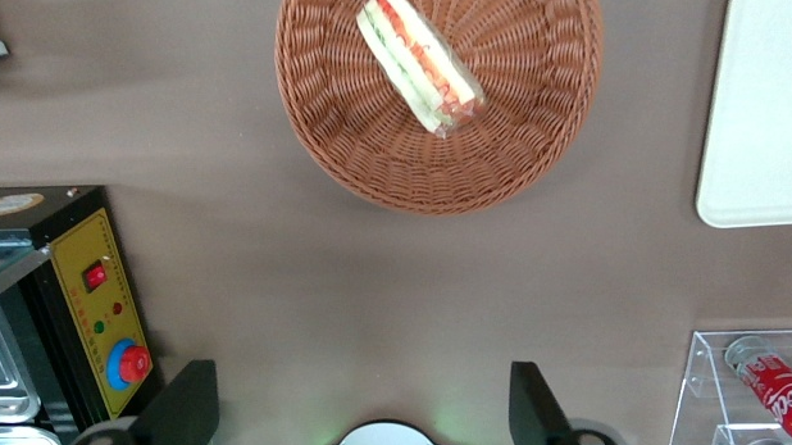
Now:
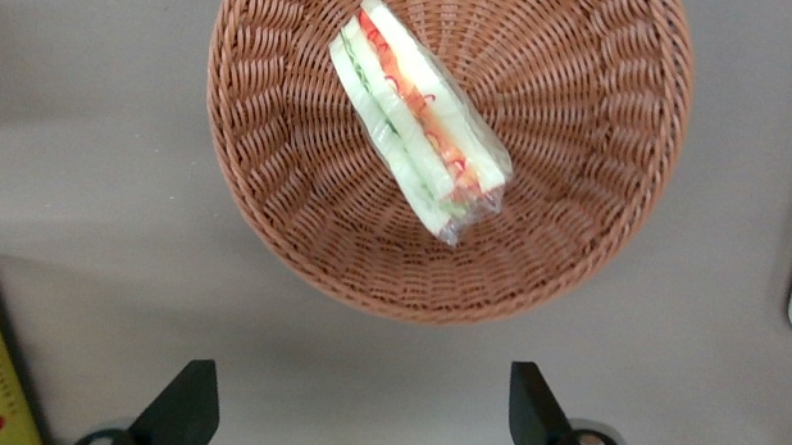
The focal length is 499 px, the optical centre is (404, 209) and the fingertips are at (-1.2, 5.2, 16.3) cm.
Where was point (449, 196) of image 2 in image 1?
[440, 107]
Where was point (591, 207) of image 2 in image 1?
[543, 126]
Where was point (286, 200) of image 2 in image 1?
[327, 129]
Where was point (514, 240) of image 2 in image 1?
[491, 155]
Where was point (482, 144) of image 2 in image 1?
[461, 76]
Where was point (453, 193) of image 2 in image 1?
[442, 105]
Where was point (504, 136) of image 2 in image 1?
[480, 77]
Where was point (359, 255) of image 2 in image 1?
[379, 169]
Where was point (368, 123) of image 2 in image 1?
[386, 66]
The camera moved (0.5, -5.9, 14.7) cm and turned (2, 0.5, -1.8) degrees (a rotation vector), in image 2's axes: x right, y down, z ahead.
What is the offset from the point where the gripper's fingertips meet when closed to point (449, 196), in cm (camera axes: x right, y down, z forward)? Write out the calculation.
Match in image 1: (440, 107)
Lens distortion: small
With the camera's turn undone = (440, 107) rotated by (-2, -0.5, 1.8) degrees = (438, 126)
Disparity in y = 126 - 196 = -70 px
Pixels from centre = 126 - 209 = -83 px
Depth = (focal length * move down - pixels from centre * move ahead) / disparity = (499 * (-5.9) - (-83) * 14.7) / (-70) = (-2944.1 - (-1220.1)) / (-70) = -1724 / (-70) = 24.6 cm
Right of the camera = (x - centre x) * depth / focal length = (449 - 404) * 24.6 / 499 = 2.2 cm
Down from the camera = (y - centre y) * depth / focal length = (196 - 209) * 24.6 / 499 = -0.6 cm
From the fingertips = (right, down, depth) - fingertips = (2.2, -0.6, 24.6) - (-1.2, 5.2, 16.3) = (3.4, -5.8, 8.3) cm
Would closing now pinch that exact spot? no
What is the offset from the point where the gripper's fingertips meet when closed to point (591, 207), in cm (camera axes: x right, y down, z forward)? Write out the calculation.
Match in image 1: (543, 126)
Lens distortion: small
With the camera's turn undone = (543, 126) rotated by (-2, -0.5, 1.8) degrees = (540, 148)
Disparity in y = 148 - 207 = -59 px
Pixels from centre = 148 - 209 = -61 px
Depth = (focal length * move down - pixels from centre * move ahead) / disparity = (499 * (-5.9) - (-61) * 14.7) / (-59) = (-2944.1 - (-896.7)) / (-59) = -2047.4 / (-59) = 34.7 cm
Right of the camera = (x - centre x) * depth / focal length = (591 - 404) * 34.7 / 499 = 13.0 cm
Down from the camera = (y - centre y) * depth / focal length = (207 - 209) * 34.7 / 499 = -0.1 cm
From the fingertips = (right, down, depth) - fingertips = (13.0, -0.1, 34.7) - (-1.2, 5.2, 16.3) = (14.2, -5.3, 18.4) cm
Would closing now pinch that exact spot? no
